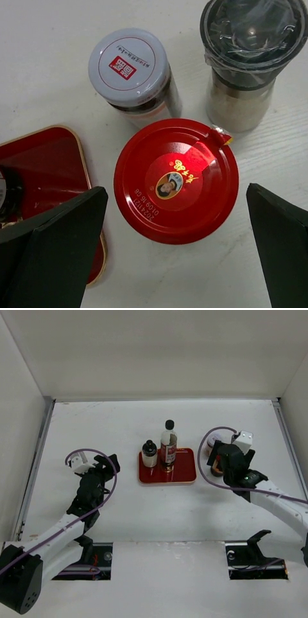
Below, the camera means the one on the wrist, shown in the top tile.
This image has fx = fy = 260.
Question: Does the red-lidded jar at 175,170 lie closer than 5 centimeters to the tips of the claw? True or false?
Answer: True.

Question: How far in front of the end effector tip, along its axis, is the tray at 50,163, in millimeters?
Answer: ~98 millimeters.

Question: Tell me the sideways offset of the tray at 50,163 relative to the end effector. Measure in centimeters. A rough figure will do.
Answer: 14 centimeters to the left.

